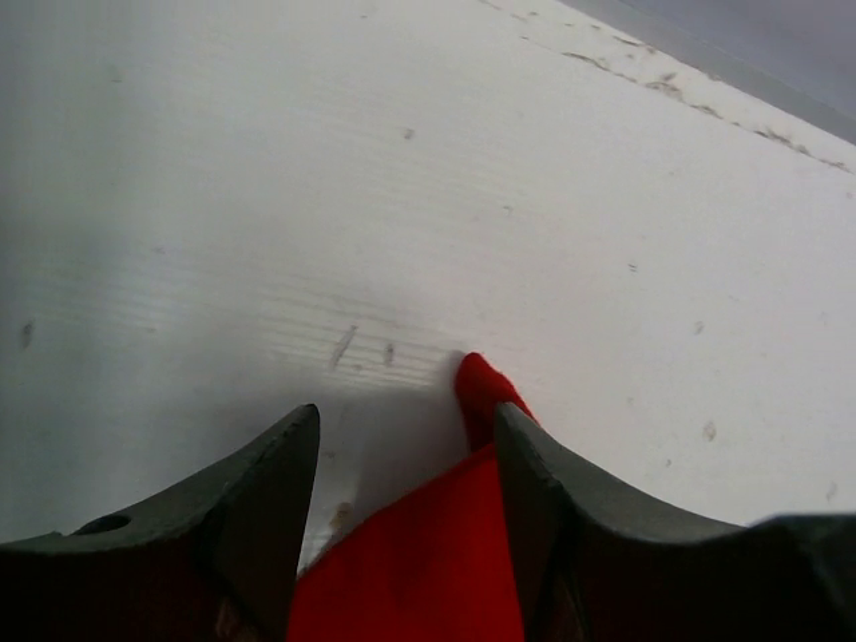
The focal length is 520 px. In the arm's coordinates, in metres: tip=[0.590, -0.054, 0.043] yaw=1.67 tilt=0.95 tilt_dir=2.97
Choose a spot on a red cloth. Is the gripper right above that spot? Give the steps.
Red cloth: pixel (428, 562)
Where the gripper would land: (382, 403)
Gap right in the picture: about 0.014 m
Gap up in the picture: about -0.053 m
Picture right, in the arm's axes = (cos(yaw), sin(yaw)) = (cos(1.67), sin(1.67)) = (-0.099, 0.995)
Picture up, in the arm's axes = (-sin(yaw), cos(yaw)) = (-0.995, -0.099)
Move = gap right * picture right + gap up * picture up = 0.014 * (-0.099, 0.995) + (-0.053) * (-0.995, -0.099) = (0.051, 0.019) m
New position = tip + move = (0.590, -0.054) + (0.051, 0.019) = (0.641, -0.035) m
Length of the move = sqrt(0.051^2 + 0.019^2) = 0.054 m
Lined up (within 0.02 m)? 0.054 >= 0.02, so no
